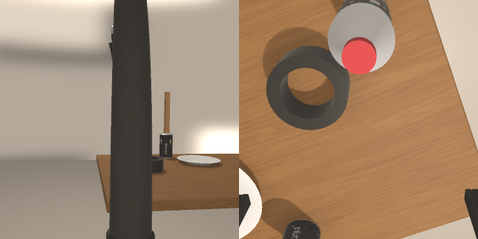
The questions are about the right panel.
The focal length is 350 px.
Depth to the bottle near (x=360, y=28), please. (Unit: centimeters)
Roughly 31.9 cm.
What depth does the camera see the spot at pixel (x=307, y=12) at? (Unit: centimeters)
Looks like 48.9 cm.
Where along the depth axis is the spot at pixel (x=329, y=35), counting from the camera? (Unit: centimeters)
The depth is 35.1 cm.
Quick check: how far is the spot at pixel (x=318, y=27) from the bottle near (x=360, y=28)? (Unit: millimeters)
Close to 193 mm.
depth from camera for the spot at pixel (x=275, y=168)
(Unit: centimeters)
The camera is 60.5 cm from the spot at pixel (x=275, y=168).
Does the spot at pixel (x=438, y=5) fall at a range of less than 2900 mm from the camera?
Yes.
